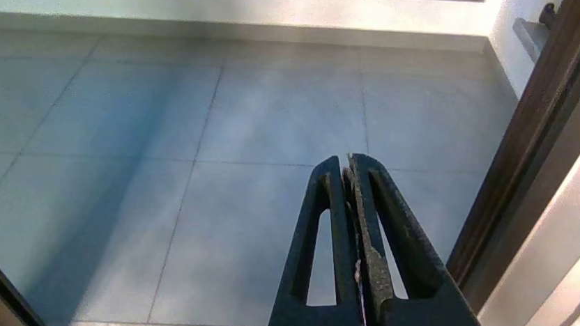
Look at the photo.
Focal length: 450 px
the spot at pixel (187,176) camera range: 1.48 meters
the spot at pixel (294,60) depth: 1.94 meters
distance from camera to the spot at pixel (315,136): 1.60 meters
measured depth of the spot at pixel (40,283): 1.20 meters
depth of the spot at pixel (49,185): 1.45 meters
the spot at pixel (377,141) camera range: 1.59 meters
